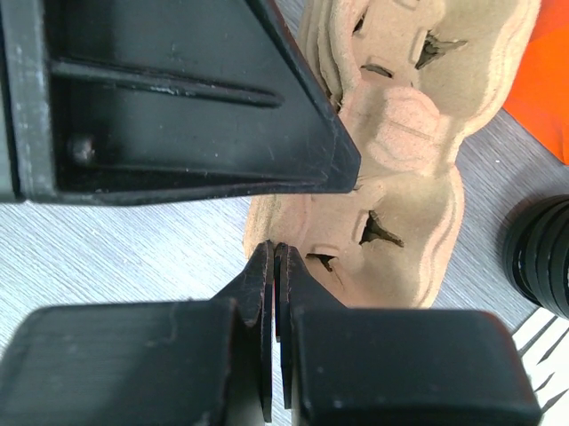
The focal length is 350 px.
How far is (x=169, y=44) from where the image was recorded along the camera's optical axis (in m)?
0.07

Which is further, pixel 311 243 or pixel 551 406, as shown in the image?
pixel 551 406

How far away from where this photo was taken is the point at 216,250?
28.7cm

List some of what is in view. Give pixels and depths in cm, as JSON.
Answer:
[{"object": "lids", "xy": [542, 257], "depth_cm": 22.9}]

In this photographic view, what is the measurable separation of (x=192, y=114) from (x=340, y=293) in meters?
0.14

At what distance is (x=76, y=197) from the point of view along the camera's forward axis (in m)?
0.06

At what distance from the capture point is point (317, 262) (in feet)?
0.65

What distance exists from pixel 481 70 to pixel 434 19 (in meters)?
0.04

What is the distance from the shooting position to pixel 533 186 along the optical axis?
10.90 inches

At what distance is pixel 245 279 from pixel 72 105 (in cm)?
6.1

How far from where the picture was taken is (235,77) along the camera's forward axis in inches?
3.14

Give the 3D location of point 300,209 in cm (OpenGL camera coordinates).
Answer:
(0.7, 0.1, -16.3)

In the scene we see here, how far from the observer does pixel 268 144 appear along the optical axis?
0.09m

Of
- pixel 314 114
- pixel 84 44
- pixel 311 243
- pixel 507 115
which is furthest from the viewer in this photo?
pixel 507 115

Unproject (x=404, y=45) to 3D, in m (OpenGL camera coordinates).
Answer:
(0.062, 0.088, -0.181)

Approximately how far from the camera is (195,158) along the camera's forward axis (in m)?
0.08

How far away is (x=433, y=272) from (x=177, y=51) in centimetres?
16.4

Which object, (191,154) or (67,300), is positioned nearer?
(191,154)
